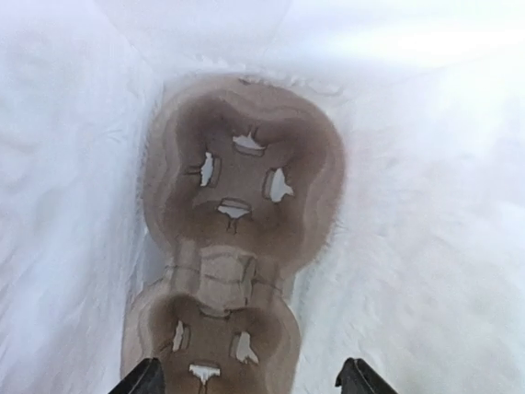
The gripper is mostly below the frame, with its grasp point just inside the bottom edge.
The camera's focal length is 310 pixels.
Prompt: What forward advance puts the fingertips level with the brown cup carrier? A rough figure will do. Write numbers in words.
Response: Six inches

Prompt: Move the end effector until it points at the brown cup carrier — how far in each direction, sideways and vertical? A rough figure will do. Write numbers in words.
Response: One inch to the left, then two inches up

